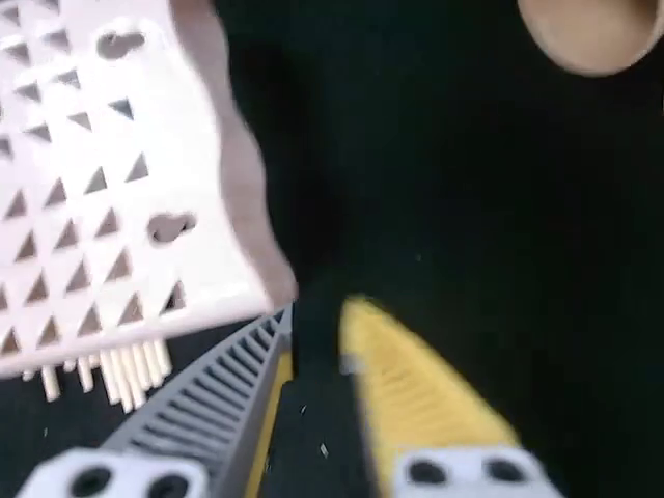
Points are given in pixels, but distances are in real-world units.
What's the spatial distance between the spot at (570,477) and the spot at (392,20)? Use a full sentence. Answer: Between the spot at (570,477) and the spot at (392,20), the distance is 9.3 in.
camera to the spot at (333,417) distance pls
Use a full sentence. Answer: The picture puts the spot at (333,417) at a depth of 9.2 in.
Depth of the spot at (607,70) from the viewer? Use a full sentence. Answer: From where the picture was taken, the spot at (607,70) is about 8.1 in away.
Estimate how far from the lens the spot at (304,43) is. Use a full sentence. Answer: Looking through the camera, the spot at (304,43) is about 8.6 in away.
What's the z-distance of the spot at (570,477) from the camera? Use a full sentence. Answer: Measured from the camera, the spot at (570,477) is 9.1 in away.
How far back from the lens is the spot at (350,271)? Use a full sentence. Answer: In this image, the depth of the spot at (350,271) is roughly 8.9 in.
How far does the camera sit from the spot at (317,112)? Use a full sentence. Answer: The estimated depth of the spot at (317,112) from the camera is 8.7 in.
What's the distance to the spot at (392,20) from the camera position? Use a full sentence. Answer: The spot at (392,20) has a depth from the camera of 8.5 in.
